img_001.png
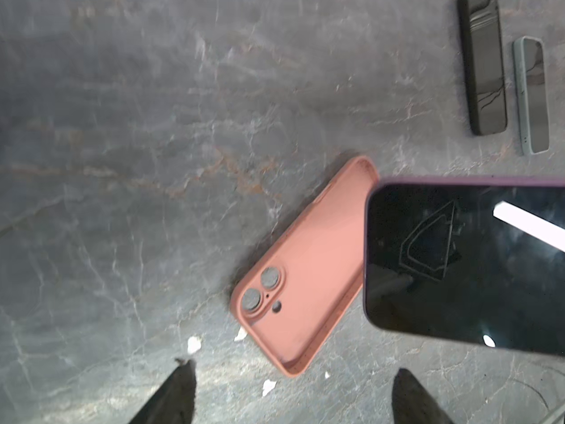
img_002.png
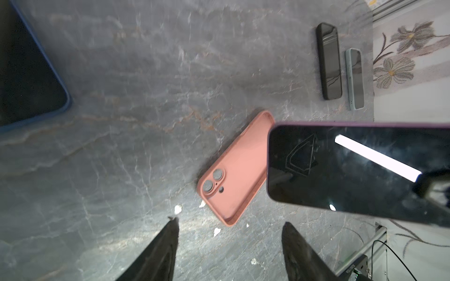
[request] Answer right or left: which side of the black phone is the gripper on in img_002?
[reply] Left
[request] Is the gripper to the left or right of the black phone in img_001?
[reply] Left
